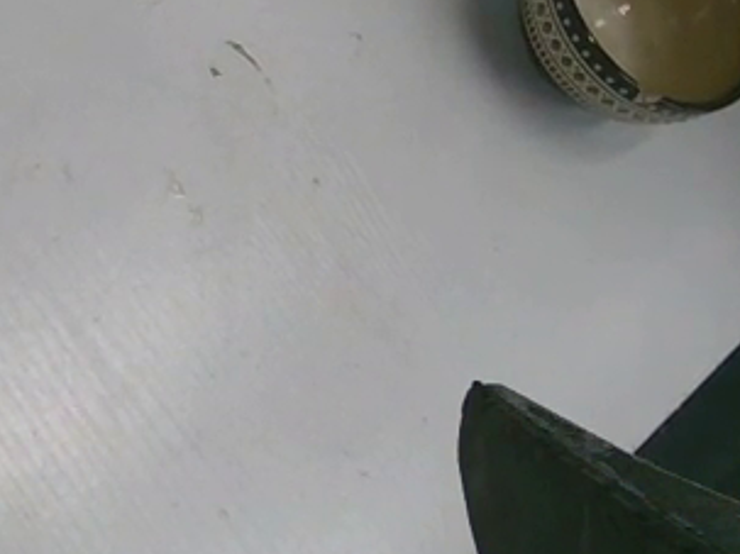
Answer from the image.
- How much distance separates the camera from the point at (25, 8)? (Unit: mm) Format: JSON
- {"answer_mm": 390}
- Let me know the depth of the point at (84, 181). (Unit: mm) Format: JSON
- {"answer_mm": 386}
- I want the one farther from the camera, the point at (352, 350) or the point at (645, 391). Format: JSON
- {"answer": "point at (645, 391)"}
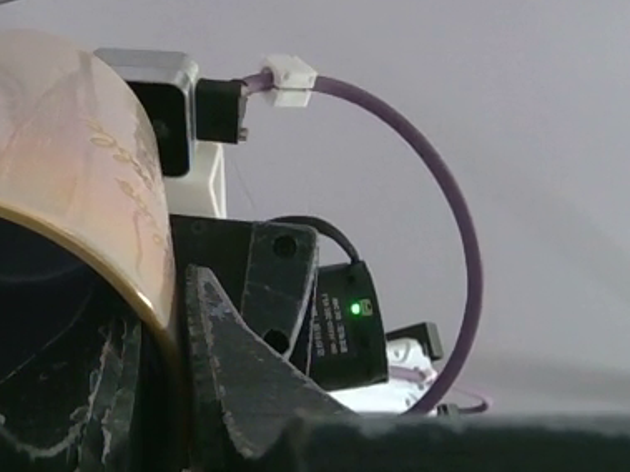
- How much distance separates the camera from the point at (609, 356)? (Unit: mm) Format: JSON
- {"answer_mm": 1027}
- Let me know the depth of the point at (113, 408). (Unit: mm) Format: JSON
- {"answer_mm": 75}
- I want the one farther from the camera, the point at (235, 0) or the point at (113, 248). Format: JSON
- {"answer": "point at (235, 0)"}
